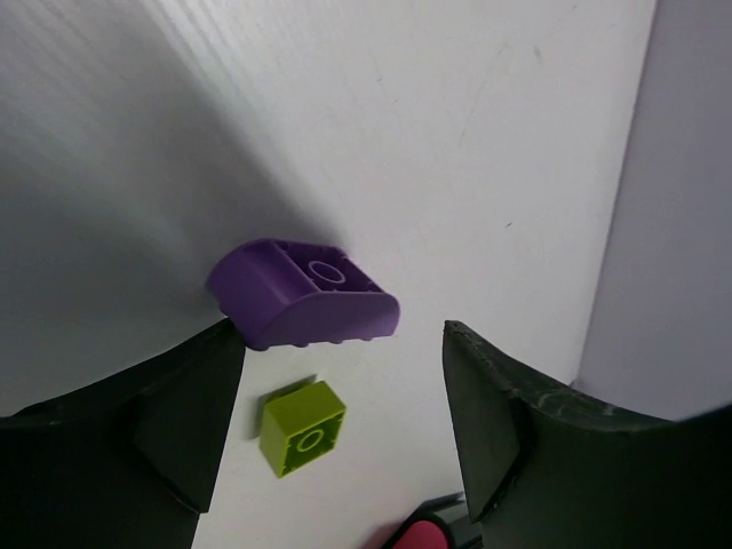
the depth move for the square lime lego at pixel (x=301, y=420) to reach the purple lego at pixel (x=286, y=292), relative to the camera, is closer
Toward the square lime lego at pixel (x=301, y=420), the purple lego at pixel (x=286, y=292) must move in the image in this vertical direction: down.
